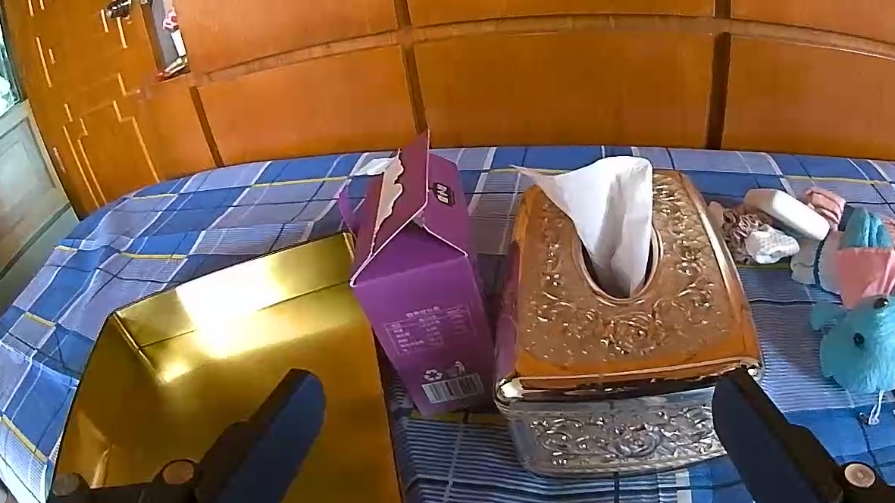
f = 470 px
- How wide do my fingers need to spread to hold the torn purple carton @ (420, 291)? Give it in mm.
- around 62 mm
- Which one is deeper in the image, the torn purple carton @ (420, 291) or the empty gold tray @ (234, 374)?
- the empty gold tray
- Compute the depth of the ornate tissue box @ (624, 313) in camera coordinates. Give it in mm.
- around 199 mm
